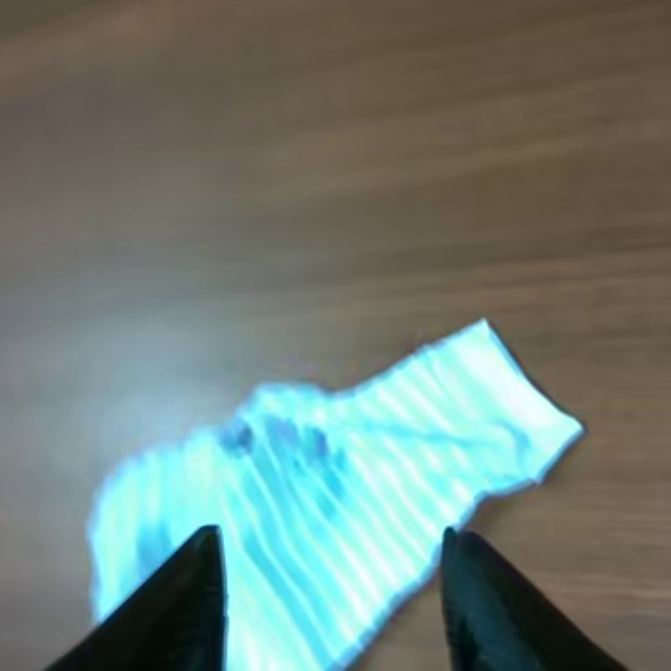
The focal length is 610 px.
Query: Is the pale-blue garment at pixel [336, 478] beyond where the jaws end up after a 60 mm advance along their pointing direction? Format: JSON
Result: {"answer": true}
